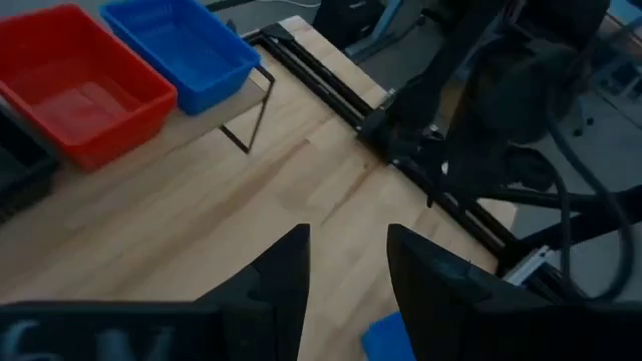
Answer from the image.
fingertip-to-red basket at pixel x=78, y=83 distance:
39.2cm
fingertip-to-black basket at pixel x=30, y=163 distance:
32.2cm
